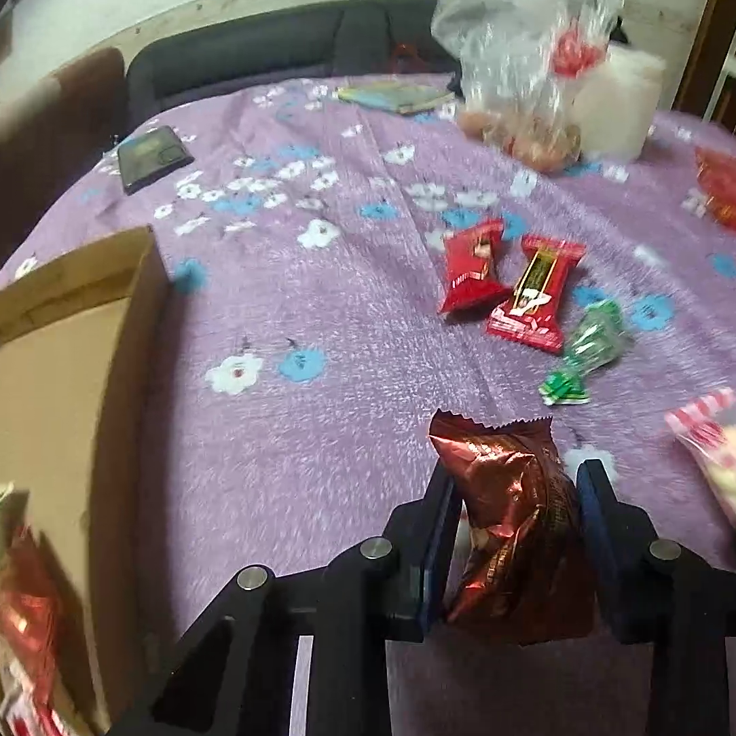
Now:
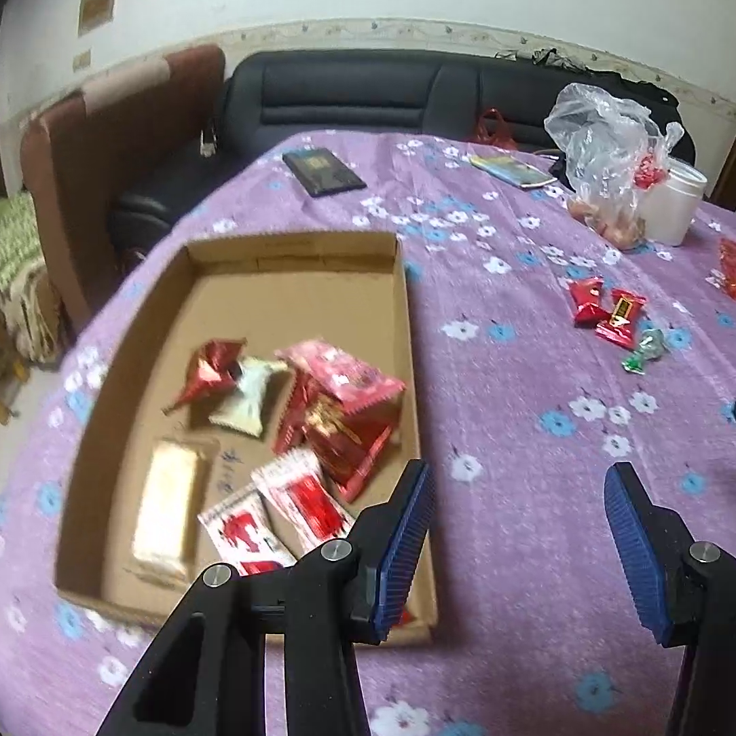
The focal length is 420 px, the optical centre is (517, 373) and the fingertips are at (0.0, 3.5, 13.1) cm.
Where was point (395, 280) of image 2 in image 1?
[125, 311]
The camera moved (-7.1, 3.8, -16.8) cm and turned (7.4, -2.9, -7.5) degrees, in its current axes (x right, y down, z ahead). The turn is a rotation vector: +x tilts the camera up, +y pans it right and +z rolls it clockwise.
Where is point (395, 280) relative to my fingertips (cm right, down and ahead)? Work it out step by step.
Same point in image 1: (125, 311)
Lens distortion: too large to triangulate
Estimated depth: about 33.0 cm
Right of the camera: about -10.1 cm
Down from the camera: about -7.6 cm
From the fingertips = (right, down, depth) - fingertips = (-10.1, -7.6, 33.0) - (0.0, 3.5, 13.1) = (-10.1, -11.1, 19.9) cm
Between the fingers? no
